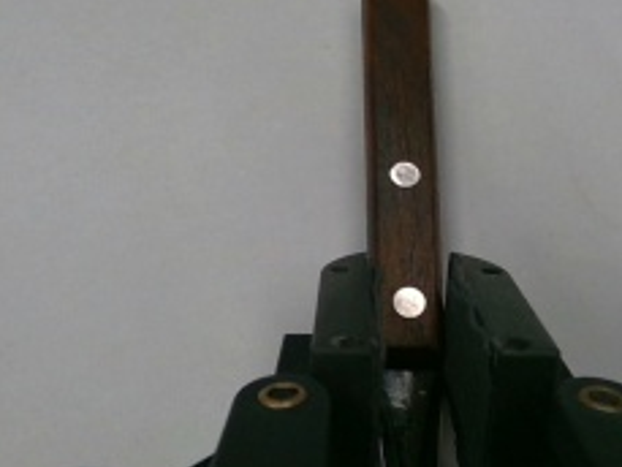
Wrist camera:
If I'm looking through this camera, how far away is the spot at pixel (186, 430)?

I'd say 10.7 centimeters.

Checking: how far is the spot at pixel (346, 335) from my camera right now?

7.4 centimeters, roughly.

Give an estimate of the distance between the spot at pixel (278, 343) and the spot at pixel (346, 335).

The distance is about 4.1 centimeters.

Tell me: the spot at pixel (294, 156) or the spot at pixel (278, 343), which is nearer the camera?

I'd say the spot at pixel (278, 343).

